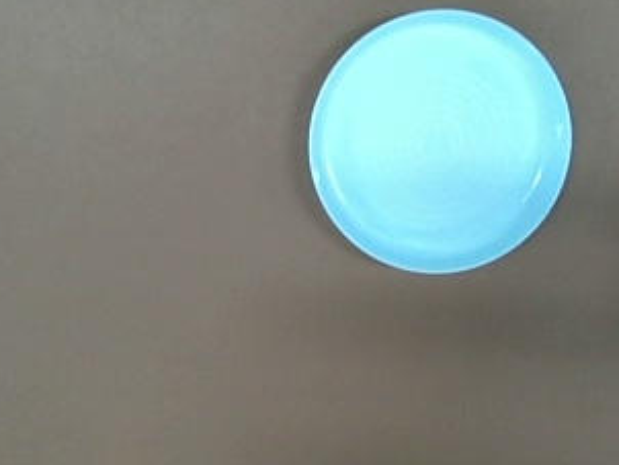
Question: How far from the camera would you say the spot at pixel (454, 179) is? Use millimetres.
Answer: I'd say 580 mm.

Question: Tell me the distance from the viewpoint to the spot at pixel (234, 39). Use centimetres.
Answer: It's 56.4 cm away.

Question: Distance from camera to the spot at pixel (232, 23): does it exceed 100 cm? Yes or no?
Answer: no

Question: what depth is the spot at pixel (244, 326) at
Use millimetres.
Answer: Approximately 604 mm.

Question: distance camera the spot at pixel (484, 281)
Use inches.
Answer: Depth: 23.7 in.

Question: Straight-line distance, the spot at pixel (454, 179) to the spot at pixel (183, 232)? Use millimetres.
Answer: Looks like 202 mm.

